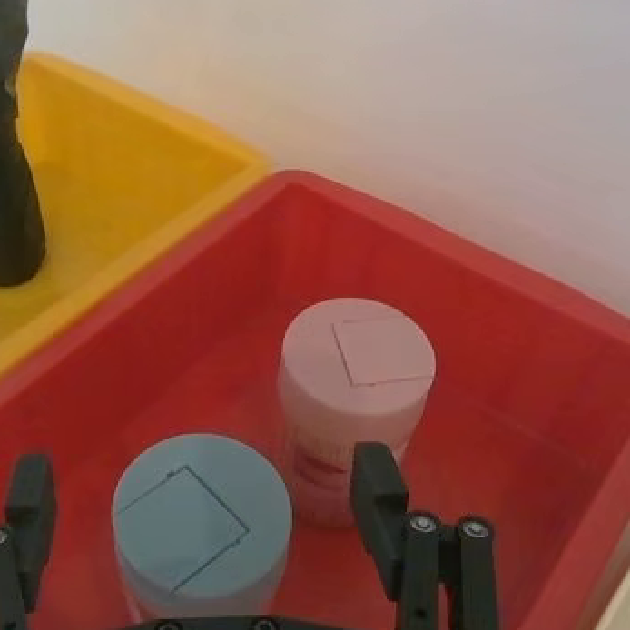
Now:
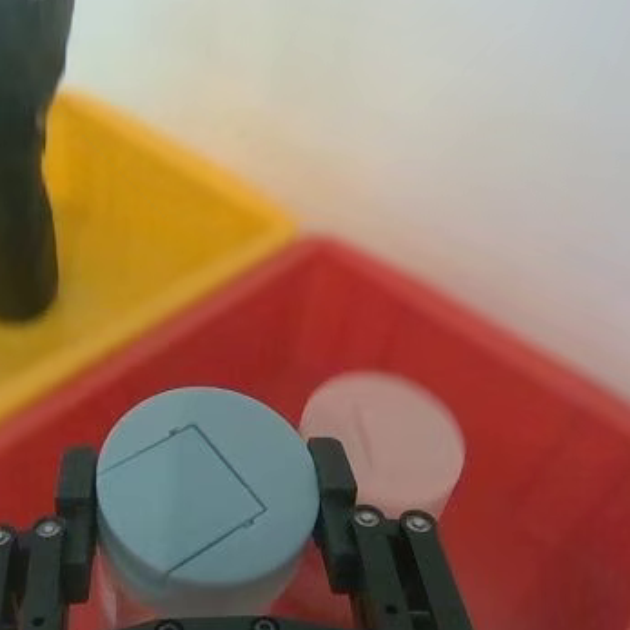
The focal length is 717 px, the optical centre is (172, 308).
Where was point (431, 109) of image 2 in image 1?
[376, 98]
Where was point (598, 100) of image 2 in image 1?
[520, 79]
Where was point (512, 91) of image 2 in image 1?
[446, 76]
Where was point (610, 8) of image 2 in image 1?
out of view
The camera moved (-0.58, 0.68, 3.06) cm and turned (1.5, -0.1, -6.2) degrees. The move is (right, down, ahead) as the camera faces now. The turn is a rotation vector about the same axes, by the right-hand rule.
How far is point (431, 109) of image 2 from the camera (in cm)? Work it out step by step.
Same point in image 1: (376, 98)
Lens distortion: small
Without the rotation = (376, 98) rotated by (-1.5, 0.1, 6.2) degrees = (396, 141)
Disparity in x = 396 − 431 = -35 px
Pixels from centre = 396 − 172 = 224 px
Depth = (focal length × move right − pixels from centre × move ahead) ÷ disparity = (717 × (-0.58) − 224 × 3.06) ÷ (-35) = (-415.86 − 685.44) ÷ (-35) = -1101.3 ÷ (-35) = 31.5 cm
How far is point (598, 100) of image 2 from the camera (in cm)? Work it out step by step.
Same point in image 1: (520, 79)
Lens distortion: small
Without the rotation = (520, 79) rotated by (-1.5, 0.1, 6.2) degrees = (541, 138)
Disparity in x = 541 − 598 = -57 px
Pixels from centre = 541 − 172 = 369 px
Depth = (focal length × move right − pixels from centre × move ahead) ÷ disparity = (717 × (-0.58) − 369 × 3.06) ÷ (-57) = (-415.86 − 1129.14) ÷ (-57) = -1545 ÷ (-57) = 27.1 cm
